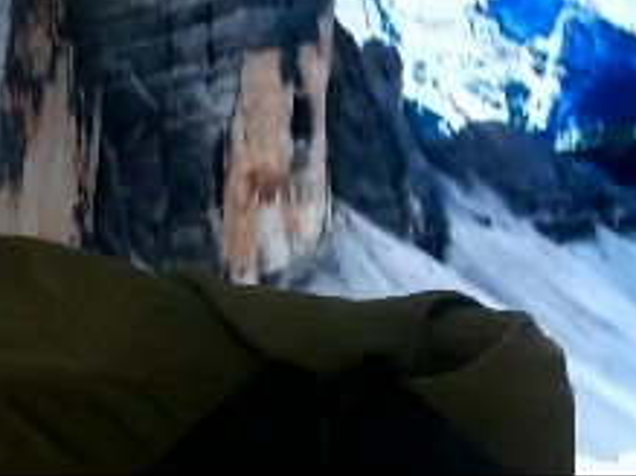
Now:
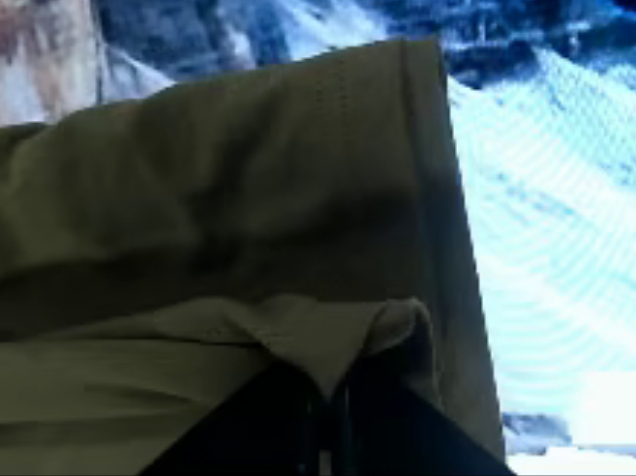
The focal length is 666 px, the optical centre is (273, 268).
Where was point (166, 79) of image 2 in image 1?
[369, 228]
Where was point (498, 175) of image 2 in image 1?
[569, 298]
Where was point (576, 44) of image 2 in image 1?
[615, 229]
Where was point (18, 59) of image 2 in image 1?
[278, 209]
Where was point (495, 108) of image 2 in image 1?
[567, 260]
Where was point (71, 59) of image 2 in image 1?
[311, 211]
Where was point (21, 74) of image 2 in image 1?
[278, 217]
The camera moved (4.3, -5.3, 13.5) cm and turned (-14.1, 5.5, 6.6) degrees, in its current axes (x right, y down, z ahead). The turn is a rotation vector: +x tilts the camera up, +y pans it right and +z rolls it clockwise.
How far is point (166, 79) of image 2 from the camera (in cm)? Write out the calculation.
In image 1: (369, 228)
Lens distortion: small
Without the rotation = (369, 228) rotated by (14.1, -5.5, -6.6) degrees = (292, 51)
Shift in x = 292 − 166 = 126 px
Pixels from centre = 292 − 273 = 19 px
Depth = (focal length × move right − pixels from centre × move ahead) / shift = (666 × 4.3 − 19 × 13.5) / 126 = (2863.8 − 256.5) / 126 = 2607.3 / 126 = 20.7 cm
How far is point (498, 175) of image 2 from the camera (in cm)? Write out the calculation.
In image 1: (569, 298)
Lens distortion: small
Without the rotation = (569, 298) rotated by (14.1, -5.5, -6.6) degrees = (494, 104)
Shift in y = 104 − 175 = -71 px
Pixels from centre = 104 − 268 = -164 px
Depth = (focal length × move down − pixels from centre × move ahead) / shift = (666 × (-5.3) − (-164) × 13.5) / (-71) = (-3529.8 − (-2214)) / (-71) = -1315.8 / (-71) = 18.5 cm
